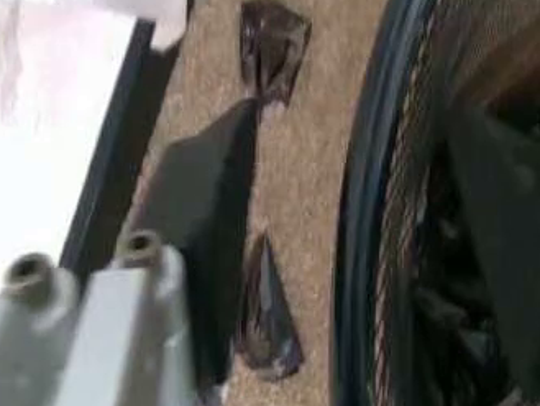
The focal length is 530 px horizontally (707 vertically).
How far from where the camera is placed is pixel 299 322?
37.5 centimetres

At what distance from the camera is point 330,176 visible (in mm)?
373

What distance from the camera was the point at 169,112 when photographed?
1.276 feet

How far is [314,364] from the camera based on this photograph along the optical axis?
14.72 inches

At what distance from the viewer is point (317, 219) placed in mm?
372

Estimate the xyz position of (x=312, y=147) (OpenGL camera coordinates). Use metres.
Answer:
(0.031, 0.030, -0.373)

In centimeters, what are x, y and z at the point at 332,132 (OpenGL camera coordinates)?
(4.5, 3.7, -37.3)

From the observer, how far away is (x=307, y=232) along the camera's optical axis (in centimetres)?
37.3

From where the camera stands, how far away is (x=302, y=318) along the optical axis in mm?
375

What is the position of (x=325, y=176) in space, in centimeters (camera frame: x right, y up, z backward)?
(4.1, 1.4, -37.3)

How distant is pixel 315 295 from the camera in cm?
37.5

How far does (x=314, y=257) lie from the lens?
373 millimetres

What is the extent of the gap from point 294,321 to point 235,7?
174 mm
